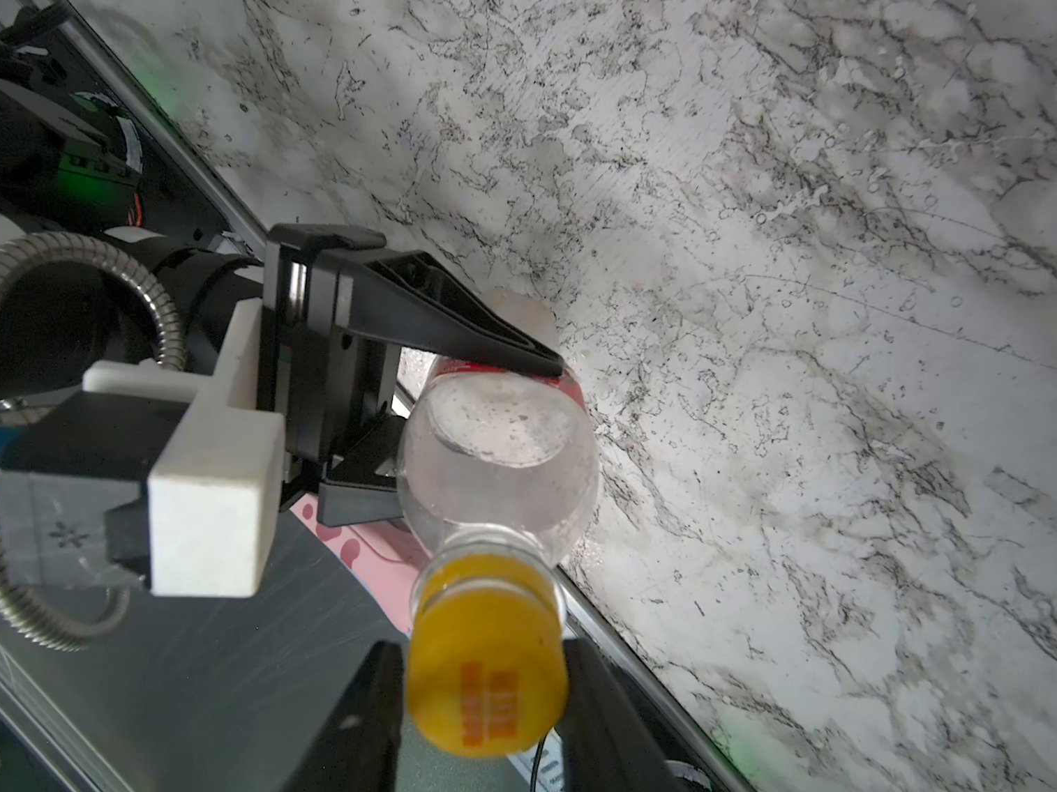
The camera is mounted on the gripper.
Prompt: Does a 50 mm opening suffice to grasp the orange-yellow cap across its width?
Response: Yep.

